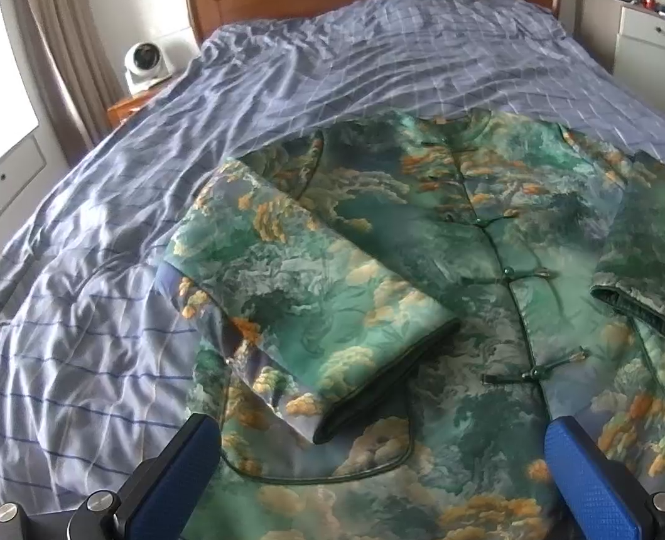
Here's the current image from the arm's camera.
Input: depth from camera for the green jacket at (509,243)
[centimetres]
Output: 35
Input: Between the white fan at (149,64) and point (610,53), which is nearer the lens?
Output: point (610,53)
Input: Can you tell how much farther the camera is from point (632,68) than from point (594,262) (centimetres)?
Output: 94
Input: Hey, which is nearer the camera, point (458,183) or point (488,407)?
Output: point (488,407)
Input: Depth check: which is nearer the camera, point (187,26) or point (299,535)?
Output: point (299,535)
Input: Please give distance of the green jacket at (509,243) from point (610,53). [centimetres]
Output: 176
